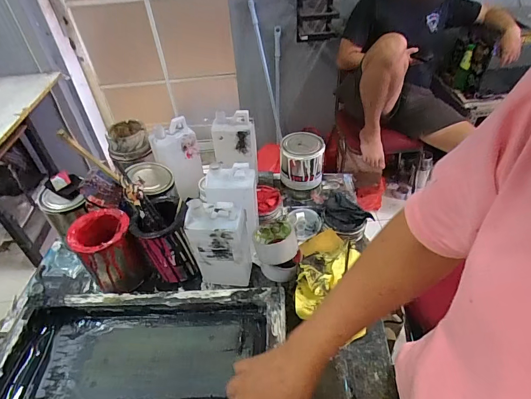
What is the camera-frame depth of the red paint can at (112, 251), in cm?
69.5
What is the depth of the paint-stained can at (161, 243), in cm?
70.8
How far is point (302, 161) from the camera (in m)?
0.834
